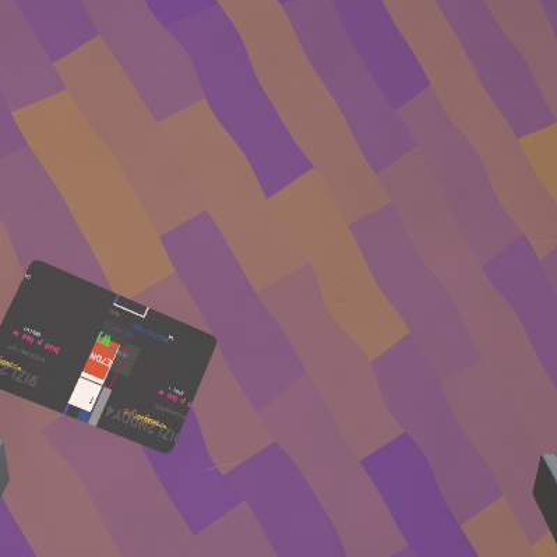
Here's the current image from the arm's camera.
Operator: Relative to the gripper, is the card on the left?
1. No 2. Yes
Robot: 2.
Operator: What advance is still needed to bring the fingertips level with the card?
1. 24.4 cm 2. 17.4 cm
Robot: 2.
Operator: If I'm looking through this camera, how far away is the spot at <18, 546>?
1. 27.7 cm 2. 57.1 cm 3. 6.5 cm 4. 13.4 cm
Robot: 1.
